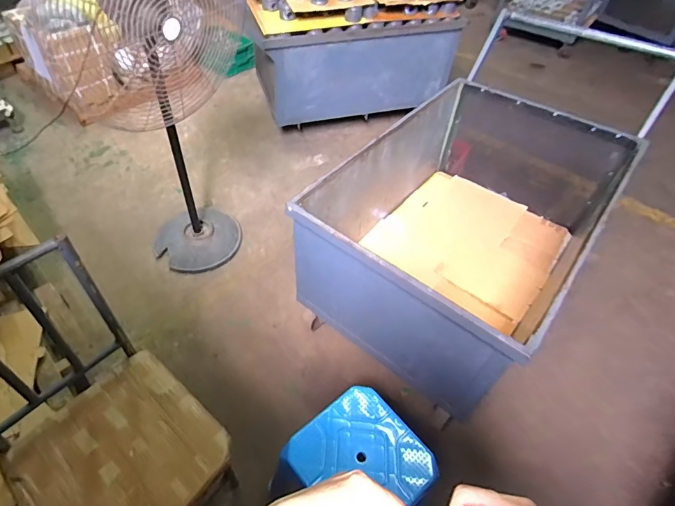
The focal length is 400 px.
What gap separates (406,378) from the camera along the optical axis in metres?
1.344

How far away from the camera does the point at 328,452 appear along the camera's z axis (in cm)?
93.4

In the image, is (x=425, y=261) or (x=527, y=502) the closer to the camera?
(x=527, y=502)

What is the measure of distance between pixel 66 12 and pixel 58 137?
0.674 m

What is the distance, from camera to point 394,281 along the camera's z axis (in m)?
1.064

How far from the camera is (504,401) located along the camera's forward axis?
1551 millimetres

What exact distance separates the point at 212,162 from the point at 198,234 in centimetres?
56.3

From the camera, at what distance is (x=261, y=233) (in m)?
1.969

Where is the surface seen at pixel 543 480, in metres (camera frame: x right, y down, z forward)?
(0.685, 0.761, 1.401)

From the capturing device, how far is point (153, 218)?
6.481 ft

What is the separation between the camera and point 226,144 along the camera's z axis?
2488 millimetres

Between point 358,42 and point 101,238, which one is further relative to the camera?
point 358,42

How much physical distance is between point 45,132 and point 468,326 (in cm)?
259.8

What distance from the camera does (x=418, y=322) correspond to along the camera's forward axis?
3.694 ft

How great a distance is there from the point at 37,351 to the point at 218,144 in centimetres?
153.6

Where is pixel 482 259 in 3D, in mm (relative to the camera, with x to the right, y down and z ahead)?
(599, 27, 1728)

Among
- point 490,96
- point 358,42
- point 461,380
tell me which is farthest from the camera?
point 358,42

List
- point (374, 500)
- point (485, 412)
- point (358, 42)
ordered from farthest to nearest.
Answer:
point (358, 42) > point (485, 412) > point (374, 500)

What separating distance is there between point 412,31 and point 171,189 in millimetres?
1514

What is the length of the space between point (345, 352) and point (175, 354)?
2.135 feet

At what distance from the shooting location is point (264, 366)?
150.6 cm

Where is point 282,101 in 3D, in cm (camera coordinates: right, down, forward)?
(-30.4, -83.1, 219.5)

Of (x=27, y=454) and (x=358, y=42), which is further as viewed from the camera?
(x=358, y=42)
